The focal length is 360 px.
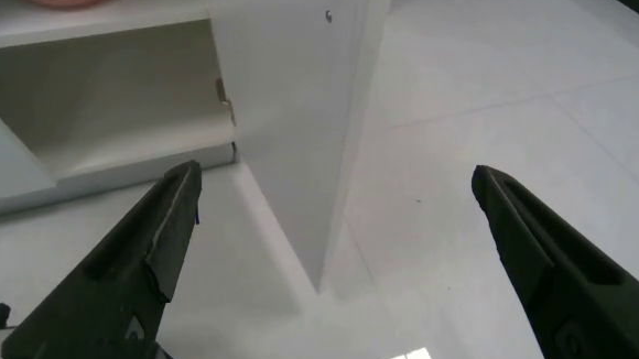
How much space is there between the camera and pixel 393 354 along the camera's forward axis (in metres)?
0.636

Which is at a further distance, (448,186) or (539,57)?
(539,57)

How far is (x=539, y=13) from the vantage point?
1318 millimetres

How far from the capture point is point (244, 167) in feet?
2.823

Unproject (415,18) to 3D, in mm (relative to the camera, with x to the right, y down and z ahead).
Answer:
(338, -566, 1257)

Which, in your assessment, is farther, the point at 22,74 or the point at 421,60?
the point at 421,60

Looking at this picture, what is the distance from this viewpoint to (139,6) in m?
0.534

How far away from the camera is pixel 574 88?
3.573 feet

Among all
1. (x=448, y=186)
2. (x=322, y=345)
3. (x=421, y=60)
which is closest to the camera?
(x=322, y=345)

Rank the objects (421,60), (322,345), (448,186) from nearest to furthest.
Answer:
1. (322,345)
2. (448,186)
3. (421,60)

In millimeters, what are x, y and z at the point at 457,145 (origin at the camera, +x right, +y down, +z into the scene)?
(358, -86, 929)

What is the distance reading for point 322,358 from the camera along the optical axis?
62.7 cm

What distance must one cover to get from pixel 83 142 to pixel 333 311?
614 mm

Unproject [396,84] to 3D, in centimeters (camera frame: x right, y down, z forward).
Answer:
(22.4, -27.8, 105.1)

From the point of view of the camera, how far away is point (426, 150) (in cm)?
91.6

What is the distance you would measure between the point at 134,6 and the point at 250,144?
278 mm

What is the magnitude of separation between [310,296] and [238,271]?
0.152 m

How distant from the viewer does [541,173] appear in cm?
89.3

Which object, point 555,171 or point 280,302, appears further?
point 555,171

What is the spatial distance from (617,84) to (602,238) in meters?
0.611

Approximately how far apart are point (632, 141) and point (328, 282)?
0.934 meters

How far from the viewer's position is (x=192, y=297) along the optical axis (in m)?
0.677

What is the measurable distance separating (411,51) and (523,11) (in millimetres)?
537
